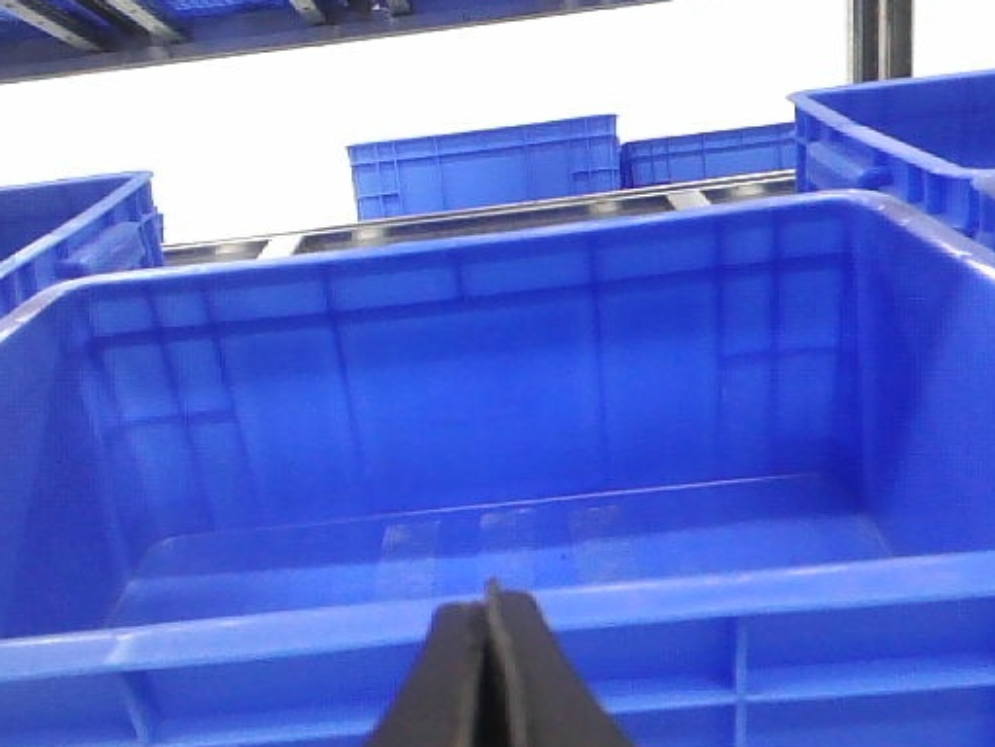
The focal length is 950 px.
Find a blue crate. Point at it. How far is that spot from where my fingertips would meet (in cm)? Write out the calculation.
Where the fingertips would meet: pixel (492, 670), depth ≈ 11.7 cm
Blue crate: pixel (548, 158), depth ≈ 155.4 cm
Forward = object depth − fingertip depth = 155.4 − 11.7 = 143.7 cm
Right of the fingertips ≈ 12.8 cm
Down from the fingertips ≈ -43.6 cm
Straight-line distance = √(forward² + right² + down²) = √(143.7² + 12.8² + (-43.6)²) = 150.7 cm
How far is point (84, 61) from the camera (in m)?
2.180
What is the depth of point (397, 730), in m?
0.084
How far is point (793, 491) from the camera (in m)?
0.532
